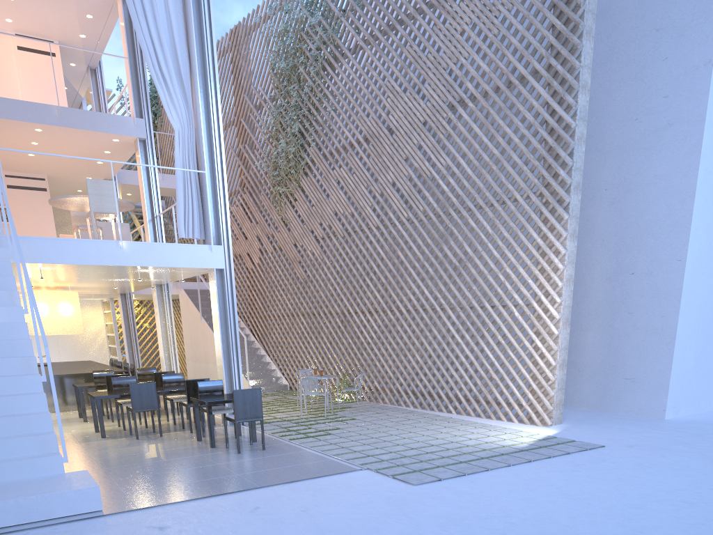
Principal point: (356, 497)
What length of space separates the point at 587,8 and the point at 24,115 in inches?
181

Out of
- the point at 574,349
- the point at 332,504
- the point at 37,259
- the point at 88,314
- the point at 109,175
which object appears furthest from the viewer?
the point at 88,314

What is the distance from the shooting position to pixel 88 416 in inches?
217

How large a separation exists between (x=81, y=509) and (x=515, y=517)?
1.94 m

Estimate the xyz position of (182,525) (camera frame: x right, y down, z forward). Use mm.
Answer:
(-746, 119, 2461)

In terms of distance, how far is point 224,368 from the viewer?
4.71 m

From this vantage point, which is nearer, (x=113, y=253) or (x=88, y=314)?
(x=113, y=253)

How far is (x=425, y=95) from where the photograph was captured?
4805 mm

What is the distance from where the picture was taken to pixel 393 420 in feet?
16.0

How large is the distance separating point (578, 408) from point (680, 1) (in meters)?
2.98

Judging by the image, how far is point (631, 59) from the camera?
4.41 metres

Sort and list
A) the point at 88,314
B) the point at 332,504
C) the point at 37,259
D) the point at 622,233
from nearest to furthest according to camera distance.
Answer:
the point at 332,504 < the point at 37,259 < the point at 622,233 < the point at 88,314

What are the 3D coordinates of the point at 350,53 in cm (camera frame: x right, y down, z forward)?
(-5, -412, 531)

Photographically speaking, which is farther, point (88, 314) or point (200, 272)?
point (88, 314)

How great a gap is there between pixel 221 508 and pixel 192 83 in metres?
3.42

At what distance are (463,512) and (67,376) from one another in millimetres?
4833

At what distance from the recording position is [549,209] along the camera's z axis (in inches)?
163

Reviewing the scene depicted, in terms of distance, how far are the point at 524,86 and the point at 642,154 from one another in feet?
3.67

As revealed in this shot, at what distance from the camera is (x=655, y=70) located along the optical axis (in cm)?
428

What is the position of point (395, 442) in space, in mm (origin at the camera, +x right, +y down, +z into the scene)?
(270, -391, 4003)

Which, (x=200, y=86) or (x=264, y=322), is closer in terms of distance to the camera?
(x=200, y=86)

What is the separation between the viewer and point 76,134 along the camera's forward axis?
5.41 metres

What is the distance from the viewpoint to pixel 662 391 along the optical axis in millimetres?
4655
